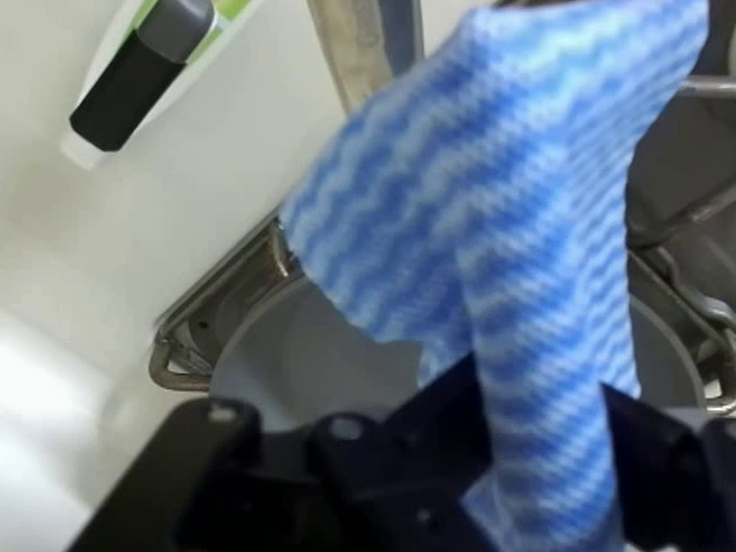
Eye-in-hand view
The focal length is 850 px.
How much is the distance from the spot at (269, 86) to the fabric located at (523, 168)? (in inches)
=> Around 9.7 inches, point to point.
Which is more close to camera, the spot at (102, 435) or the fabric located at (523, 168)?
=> The fabric located at (523, 168) is closest.
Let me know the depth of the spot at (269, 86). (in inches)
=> The spot at (269, 86) sits about 13.9 inches away.
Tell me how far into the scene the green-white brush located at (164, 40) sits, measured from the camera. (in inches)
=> Maybe 10.8 inches.
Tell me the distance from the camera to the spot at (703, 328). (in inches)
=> It's about 16.0 inches away.
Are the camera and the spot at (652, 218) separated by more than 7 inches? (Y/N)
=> Y
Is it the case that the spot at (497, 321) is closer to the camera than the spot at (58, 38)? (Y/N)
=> Y
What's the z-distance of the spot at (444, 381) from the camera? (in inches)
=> The depth is 5.5 inches.
